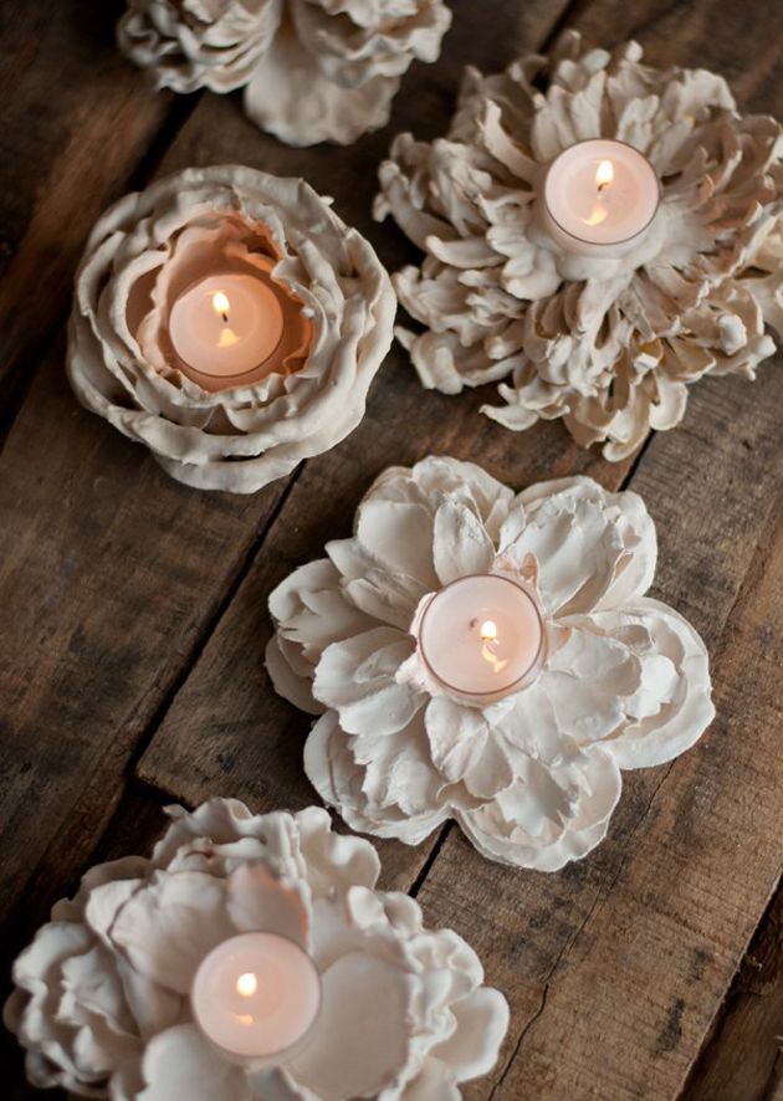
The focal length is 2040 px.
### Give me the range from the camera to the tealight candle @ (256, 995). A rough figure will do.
24 inches

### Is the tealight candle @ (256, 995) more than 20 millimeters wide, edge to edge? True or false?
true

